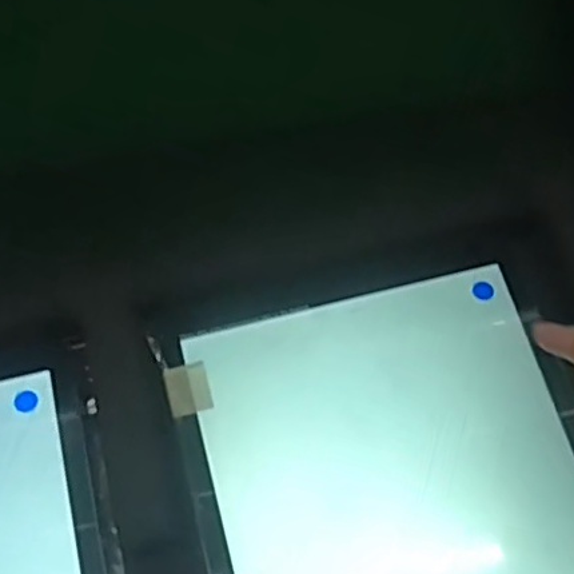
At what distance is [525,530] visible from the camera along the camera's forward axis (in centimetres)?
29.9

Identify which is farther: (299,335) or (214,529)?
(299,335)

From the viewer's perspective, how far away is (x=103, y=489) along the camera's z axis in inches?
11.97

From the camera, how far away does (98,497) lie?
30.2 cm

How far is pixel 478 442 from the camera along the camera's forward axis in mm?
313

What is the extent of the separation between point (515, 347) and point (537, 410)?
30mm

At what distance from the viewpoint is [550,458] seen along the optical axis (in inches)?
12.11

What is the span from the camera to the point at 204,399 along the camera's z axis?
32.0 cm

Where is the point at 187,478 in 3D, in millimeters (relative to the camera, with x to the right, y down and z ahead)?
(-41, 79, 305)

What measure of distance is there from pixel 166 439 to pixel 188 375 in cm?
2.9

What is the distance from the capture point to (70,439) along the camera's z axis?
0.313m

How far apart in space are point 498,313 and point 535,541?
100 millimetres

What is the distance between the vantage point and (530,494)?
0.996ft

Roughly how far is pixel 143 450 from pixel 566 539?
176 millimetres

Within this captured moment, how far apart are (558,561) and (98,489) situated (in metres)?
0.188

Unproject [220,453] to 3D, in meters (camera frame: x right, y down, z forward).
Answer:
(-0.027, 0.069, 0.311)

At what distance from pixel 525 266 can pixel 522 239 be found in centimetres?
1.3

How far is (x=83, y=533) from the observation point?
0.970ft

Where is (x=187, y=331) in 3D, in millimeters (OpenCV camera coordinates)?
(-43, 21, 334)
